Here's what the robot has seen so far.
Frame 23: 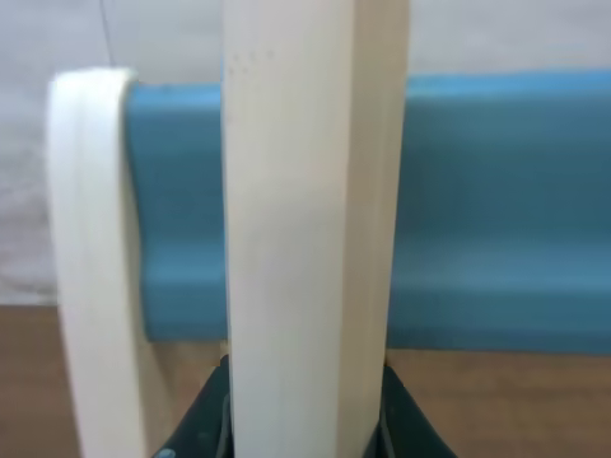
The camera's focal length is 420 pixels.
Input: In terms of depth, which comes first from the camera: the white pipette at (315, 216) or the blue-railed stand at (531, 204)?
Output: the white pipette
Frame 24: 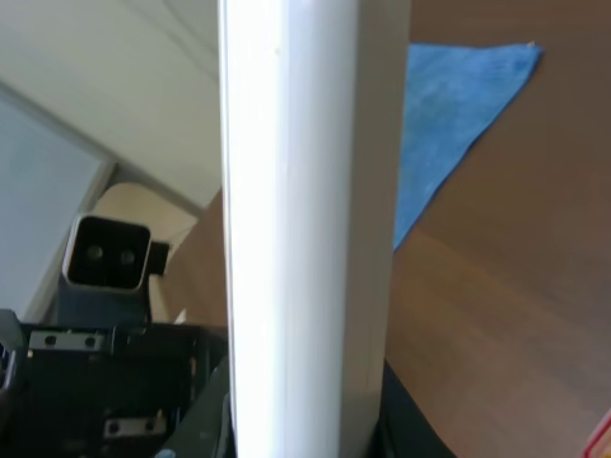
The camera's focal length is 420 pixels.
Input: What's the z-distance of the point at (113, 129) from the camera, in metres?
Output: 1.482 meters
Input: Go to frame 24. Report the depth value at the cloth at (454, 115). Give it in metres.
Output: 0.495 meters
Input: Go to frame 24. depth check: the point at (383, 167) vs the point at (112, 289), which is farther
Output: the point at (112, 289)
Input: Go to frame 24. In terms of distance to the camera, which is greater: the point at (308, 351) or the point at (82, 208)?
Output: the point at (82, 208)
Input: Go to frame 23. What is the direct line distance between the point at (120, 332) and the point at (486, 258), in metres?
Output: 0.076 meters
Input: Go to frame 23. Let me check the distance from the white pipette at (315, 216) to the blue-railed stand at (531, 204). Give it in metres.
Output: 0.047 meters
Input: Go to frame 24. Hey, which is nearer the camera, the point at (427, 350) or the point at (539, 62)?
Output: the point at (427, 350)
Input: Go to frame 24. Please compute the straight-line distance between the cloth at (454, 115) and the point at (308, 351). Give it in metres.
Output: 0.494 meters
